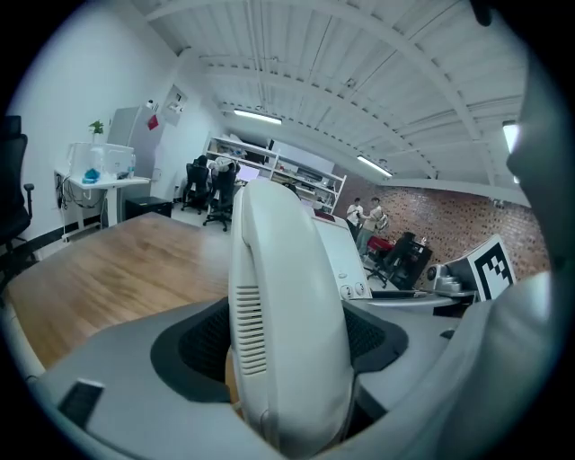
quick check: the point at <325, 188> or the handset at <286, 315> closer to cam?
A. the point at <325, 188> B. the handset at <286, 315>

B

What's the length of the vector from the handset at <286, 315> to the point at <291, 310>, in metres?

0.005 metres

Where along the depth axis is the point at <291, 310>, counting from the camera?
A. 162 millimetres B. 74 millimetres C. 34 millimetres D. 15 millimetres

B

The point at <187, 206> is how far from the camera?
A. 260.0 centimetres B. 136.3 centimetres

A

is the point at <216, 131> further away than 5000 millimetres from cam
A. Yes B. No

B

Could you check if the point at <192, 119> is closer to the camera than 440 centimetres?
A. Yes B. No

A

